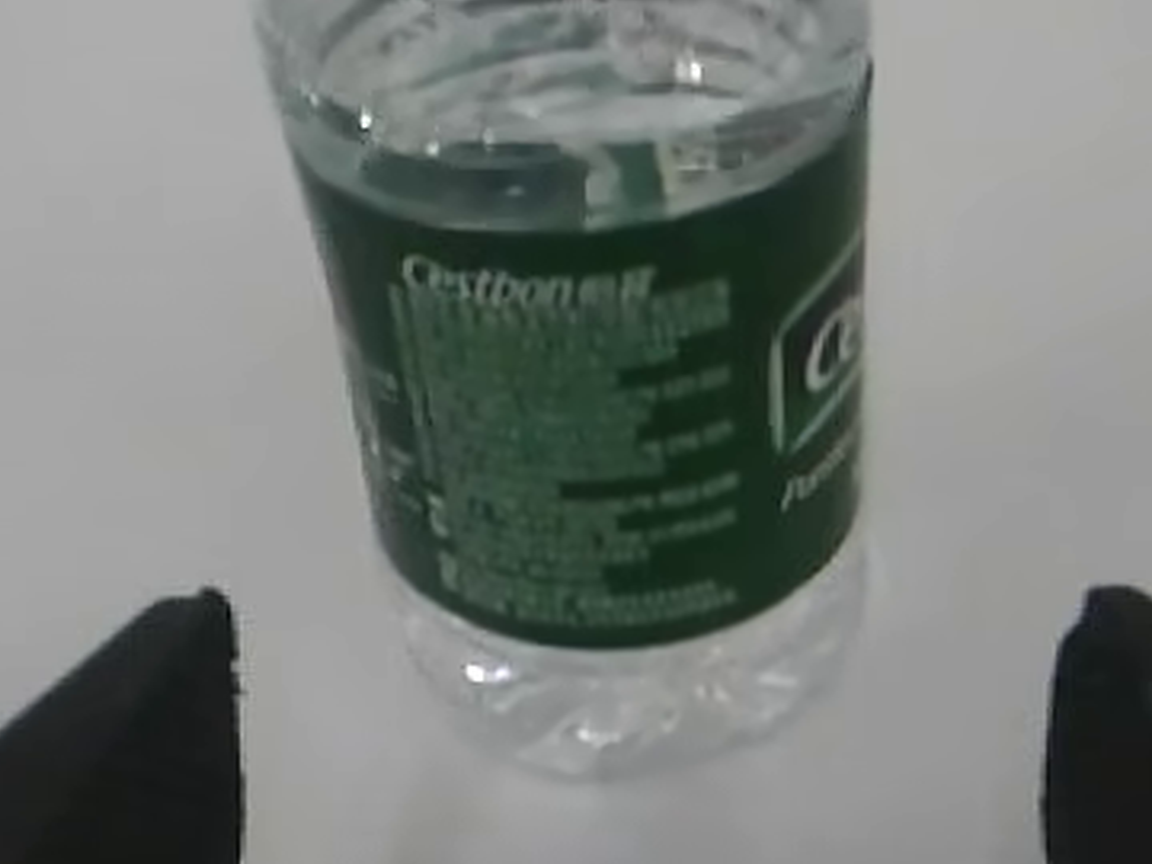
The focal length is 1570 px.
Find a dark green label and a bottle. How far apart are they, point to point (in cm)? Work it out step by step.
Dark green label: pixel (609, 420), depth ≈ 15.1 cm
Bottle: pixel (644, 270), depth ≈ 14.2 cm
Offset in the image plane ≈ 1.5 cm
Depth offset = 15.1 - 14.2 = 0.9 cm
Distance = √(offset in the image plane² + depth offset²) = √(1.5² + 0.9²) = 1.7 cm
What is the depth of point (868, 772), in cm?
18.6
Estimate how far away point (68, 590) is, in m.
0.22
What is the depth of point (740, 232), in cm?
14.3
